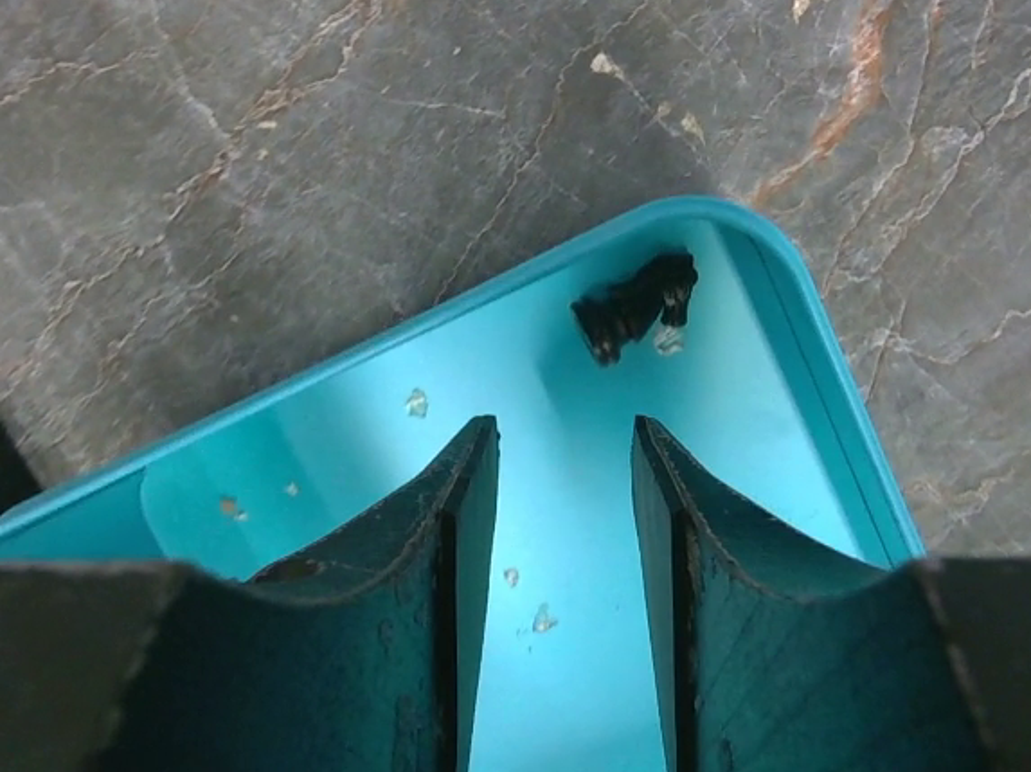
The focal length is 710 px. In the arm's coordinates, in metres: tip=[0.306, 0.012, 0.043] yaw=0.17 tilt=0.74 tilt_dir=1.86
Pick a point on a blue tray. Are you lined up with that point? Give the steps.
Blue tray: pixel (758, 394)
Going straight down, the gripper lands at: (575, 403)
Gap right in the image: about 0.045 m
Gap up in the image: about 0.002 m
Image right, in the arm's axes = (cos(yaw), sin(yaw)) = (cos(0.17), sin(0.17)) = (0.986, 0.169)
Image up, in the arm's axes = (-sin(yaw), cos(yaw)) = (-0.169, 0.986)
Move = gap right * image right + gap up * image up = 0.045 * (0.986, 0.169) + 0.002 * (-0.169, 0.986) = (0.044, 0.010) m
New position = tip + move = (0.306, 0.012) + (0.044, 0.010) = (0.350, 0.022) m
Distance to move = sqrt(0.044^2 + 0.010^2) = 0.045 m
Lined up (within 0.02 m)? 0.045 >= 0.02, so no
